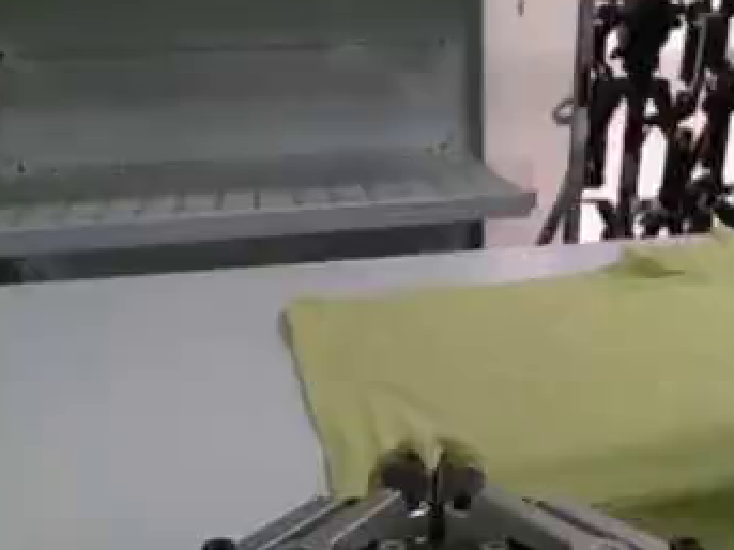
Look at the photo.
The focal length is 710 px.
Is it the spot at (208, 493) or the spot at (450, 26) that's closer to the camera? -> the spot at (208, 493)
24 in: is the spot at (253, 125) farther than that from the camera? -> yes
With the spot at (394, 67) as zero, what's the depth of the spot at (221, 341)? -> -35.1 in
